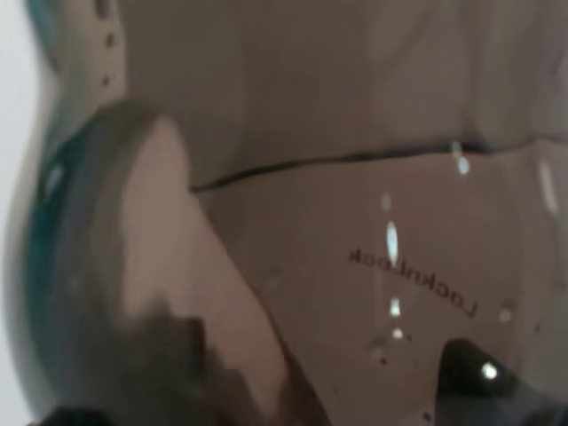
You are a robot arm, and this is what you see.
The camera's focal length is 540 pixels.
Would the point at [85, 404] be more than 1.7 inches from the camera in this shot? yes
